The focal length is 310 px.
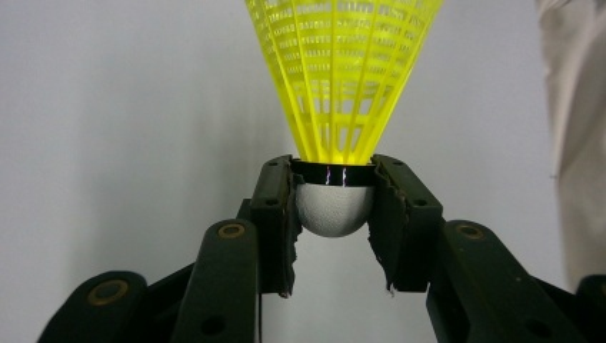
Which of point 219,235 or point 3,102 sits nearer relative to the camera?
point 219,235

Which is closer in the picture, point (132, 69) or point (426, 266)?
point (426, 266)

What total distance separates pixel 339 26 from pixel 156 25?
0.171 metres

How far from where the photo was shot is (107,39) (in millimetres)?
188

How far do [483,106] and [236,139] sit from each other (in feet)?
0.537

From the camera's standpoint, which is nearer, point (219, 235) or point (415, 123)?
point (219, 235)

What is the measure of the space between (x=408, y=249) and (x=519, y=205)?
0.175 m

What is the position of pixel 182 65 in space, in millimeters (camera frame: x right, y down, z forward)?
(-75, -66, 191)

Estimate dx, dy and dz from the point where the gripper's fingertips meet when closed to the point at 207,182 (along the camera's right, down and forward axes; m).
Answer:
(-0.066, -0.001, 0.070)

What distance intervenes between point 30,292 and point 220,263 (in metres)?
0.174

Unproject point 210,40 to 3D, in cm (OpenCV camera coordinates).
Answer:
(-5.8, -8.2, 19.4)

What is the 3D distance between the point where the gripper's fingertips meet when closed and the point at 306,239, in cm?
7.9

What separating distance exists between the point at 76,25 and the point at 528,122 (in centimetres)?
29.6

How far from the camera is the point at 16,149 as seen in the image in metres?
0.175

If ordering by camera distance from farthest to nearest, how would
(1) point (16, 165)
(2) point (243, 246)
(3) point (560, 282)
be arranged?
1. (3) point (560, 282)
2. (1) point (16, 165)
3. (2) point (243, 246)

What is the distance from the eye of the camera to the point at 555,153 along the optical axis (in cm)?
22.7

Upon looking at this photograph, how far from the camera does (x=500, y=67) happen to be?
0.210 m

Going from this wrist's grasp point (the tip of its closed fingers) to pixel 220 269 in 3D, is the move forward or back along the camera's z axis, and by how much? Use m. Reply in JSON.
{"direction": "back", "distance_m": 0.054}

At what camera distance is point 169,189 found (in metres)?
0.180

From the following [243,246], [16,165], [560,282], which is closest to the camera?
[243,246]

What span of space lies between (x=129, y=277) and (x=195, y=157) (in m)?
0.130

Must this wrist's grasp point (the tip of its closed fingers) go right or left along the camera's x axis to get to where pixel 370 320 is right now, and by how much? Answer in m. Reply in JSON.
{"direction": "right", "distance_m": 0.030}

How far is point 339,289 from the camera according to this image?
183mm

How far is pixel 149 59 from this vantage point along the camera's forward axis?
0.189m

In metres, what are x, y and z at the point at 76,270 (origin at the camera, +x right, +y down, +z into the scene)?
(-0.125, 0.055, 0.170)

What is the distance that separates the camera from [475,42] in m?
0.211

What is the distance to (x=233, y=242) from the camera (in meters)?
0.068
